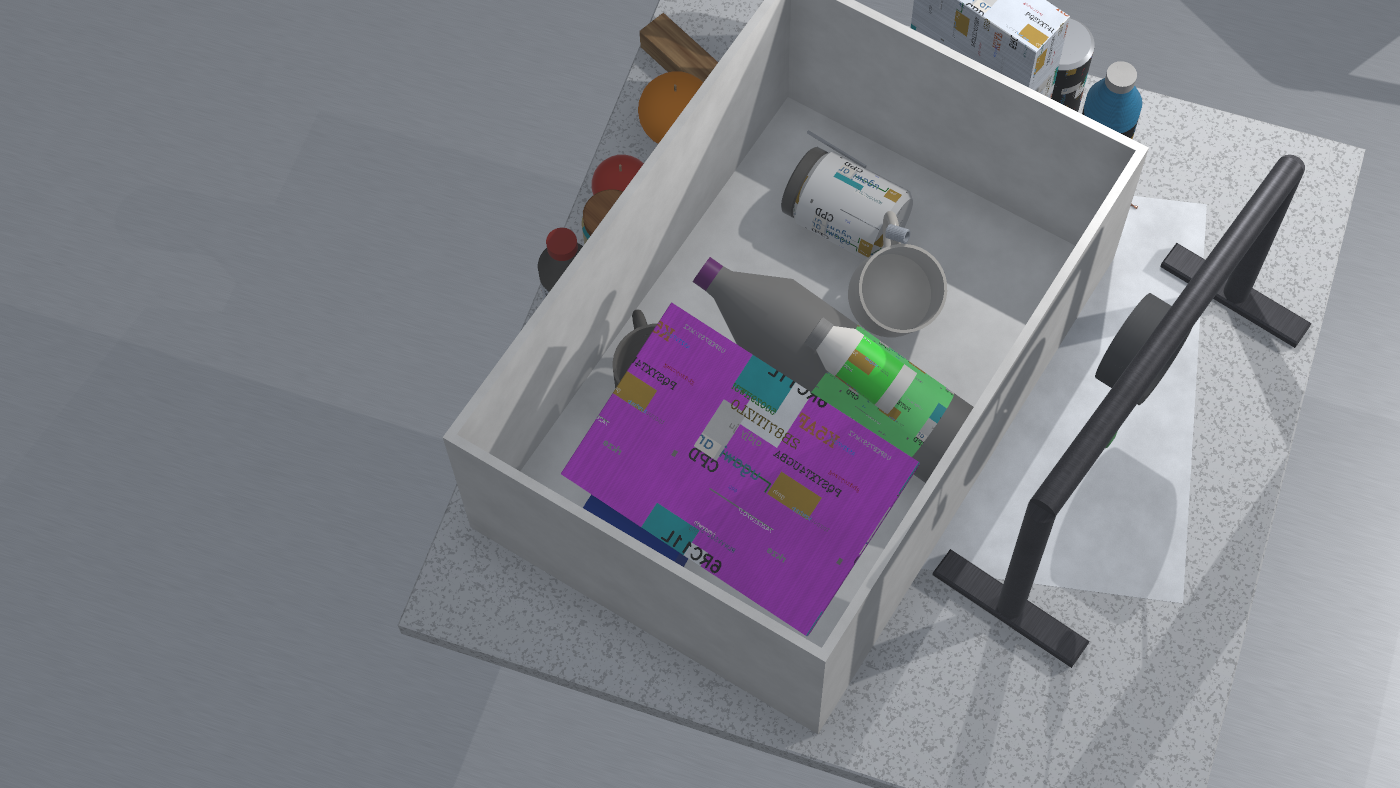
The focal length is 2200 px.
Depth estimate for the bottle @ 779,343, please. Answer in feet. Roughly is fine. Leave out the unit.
7

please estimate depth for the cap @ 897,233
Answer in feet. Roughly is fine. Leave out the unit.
7

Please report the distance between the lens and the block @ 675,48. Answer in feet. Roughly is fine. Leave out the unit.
8

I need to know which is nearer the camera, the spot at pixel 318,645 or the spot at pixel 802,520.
spot at pixel 802,520

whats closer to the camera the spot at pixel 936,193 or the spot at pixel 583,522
spot at pixel 583,522

